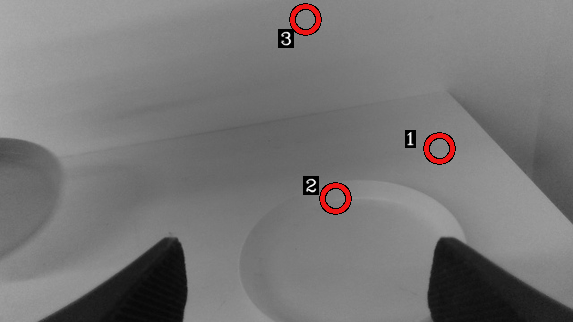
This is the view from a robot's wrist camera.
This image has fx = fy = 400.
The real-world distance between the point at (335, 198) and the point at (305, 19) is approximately 11 inches.
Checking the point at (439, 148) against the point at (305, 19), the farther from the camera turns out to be the point at (305, 19).
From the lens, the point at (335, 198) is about 16 inches away.
